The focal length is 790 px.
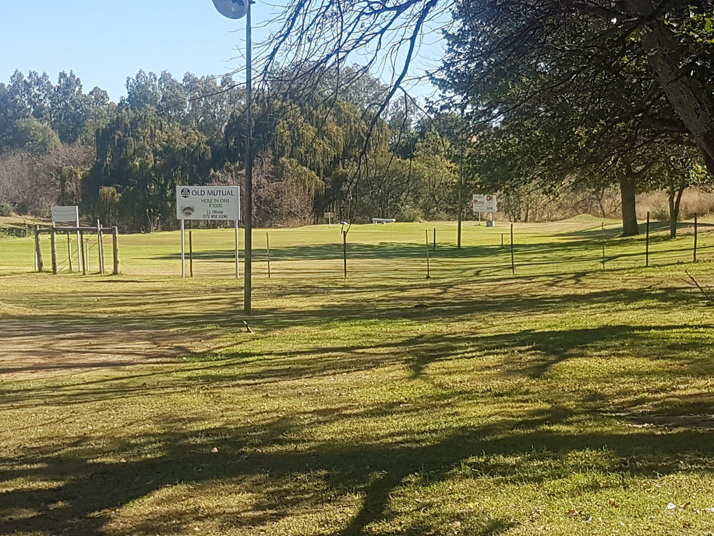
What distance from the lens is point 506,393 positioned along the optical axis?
8164 mm

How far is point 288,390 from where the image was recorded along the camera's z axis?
8.73m

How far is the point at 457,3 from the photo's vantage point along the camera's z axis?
8070mm

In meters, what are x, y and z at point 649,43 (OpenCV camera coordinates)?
(2.89, -2.22, 7.83)

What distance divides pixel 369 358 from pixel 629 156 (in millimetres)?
6339

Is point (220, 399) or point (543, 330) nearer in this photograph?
point (220, 399)

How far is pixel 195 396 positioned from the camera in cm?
863

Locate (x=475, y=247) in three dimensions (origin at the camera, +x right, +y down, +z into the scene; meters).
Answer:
(6.52, -1.13, 43.69)

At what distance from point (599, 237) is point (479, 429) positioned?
40259mm

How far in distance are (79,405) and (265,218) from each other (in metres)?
62.0

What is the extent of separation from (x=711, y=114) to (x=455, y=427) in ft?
12.5

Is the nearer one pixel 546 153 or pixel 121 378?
pixel 121 378

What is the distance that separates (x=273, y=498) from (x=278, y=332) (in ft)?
27.8

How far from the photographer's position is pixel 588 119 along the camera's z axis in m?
11.3

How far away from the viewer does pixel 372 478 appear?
17.9 feet

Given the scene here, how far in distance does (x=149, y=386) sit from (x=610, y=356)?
5.66 meters

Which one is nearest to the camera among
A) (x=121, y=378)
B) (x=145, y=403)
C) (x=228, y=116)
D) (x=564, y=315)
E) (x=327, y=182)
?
(x=145, y=403)

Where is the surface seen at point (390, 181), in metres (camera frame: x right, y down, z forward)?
(0.36, -0.93, 8.52)

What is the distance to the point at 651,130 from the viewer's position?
36.4ft

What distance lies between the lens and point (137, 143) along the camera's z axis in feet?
250

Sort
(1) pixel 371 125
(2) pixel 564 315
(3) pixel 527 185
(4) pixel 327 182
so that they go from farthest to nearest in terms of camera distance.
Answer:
(4) pixel 327 182
(3) pixel 527 185
(2) pixel 564 315
(1) pixel 371 125

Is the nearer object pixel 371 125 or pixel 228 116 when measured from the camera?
pixel 371 125

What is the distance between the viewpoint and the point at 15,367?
10.9m
